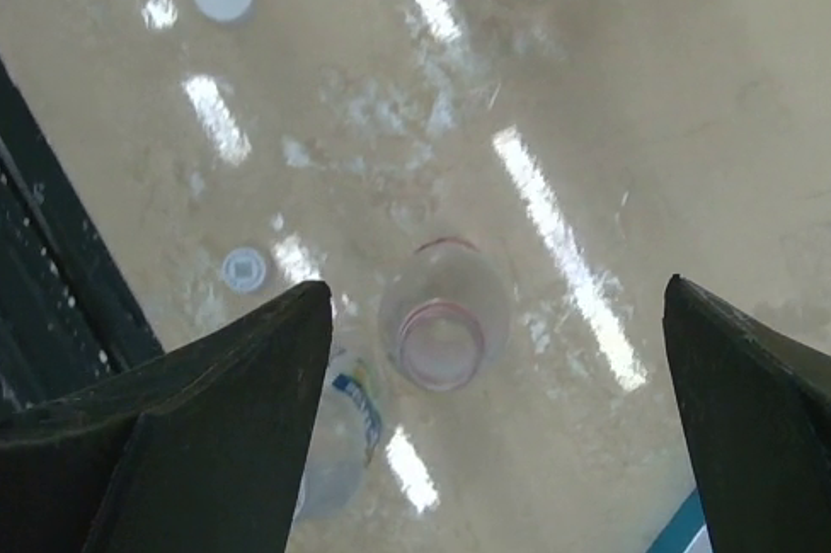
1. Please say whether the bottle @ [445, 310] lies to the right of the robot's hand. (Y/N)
N
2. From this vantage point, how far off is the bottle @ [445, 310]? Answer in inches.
9.6 in
